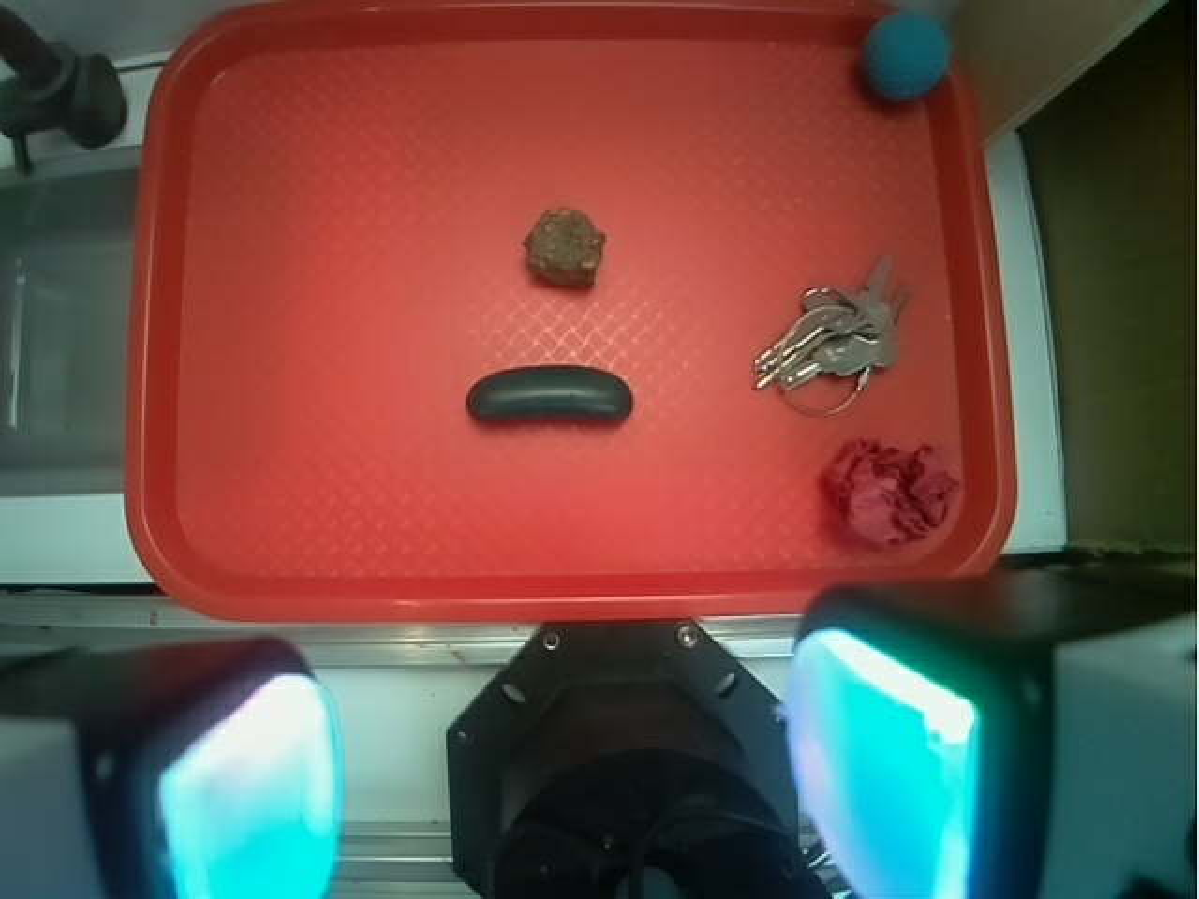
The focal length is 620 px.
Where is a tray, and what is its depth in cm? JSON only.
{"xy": [356, 160], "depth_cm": 30.5}
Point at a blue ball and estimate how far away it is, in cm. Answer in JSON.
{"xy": [905, 51], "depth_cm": 28.3}
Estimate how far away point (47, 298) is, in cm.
31.1
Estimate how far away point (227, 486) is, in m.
0.29
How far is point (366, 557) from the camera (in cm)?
29.0
